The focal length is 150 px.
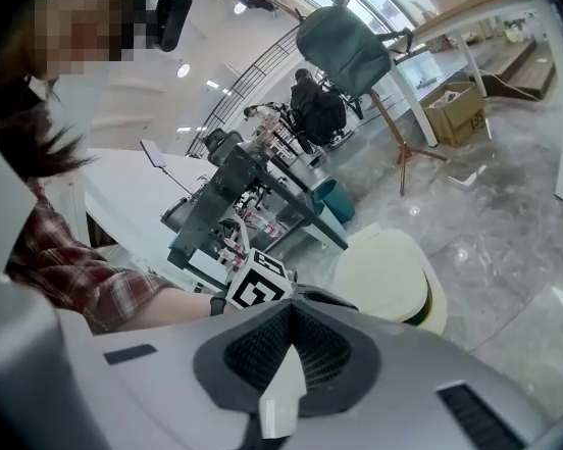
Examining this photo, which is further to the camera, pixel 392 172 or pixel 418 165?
pixel 392 172

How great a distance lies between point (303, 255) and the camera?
132.9cm

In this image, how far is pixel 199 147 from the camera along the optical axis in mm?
5958

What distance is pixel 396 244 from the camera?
0.302 metres

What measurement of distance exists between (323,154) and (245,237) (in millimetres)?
1263

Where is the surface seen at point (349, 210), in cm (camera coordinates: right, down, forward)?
(50.4, -10.8, 108.3)

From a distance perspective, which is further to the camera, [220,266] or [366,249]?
[220,266]

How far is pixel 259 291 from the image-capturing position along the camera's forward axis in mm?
184

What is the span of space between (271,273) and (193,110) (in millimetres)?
7351

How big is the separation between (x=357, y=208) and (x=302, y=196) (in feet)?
1.480

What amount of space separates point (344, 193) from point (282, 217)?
49.6 centimetres

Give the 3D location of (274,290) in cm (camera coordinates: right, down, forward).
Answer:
(-0.9, 8.0, 18.1)

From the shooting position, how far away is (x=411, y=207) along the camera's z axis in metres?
0.726

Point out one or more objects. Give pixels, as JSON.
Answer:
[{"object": "bin", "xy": [388, 272]}]

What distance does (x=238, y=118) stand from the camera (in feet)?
17.558

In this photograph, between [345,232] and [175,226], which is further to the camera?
[175,226]

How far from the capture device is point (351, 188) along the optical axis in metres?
1.155

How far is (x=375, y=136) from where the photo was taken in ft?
3.046
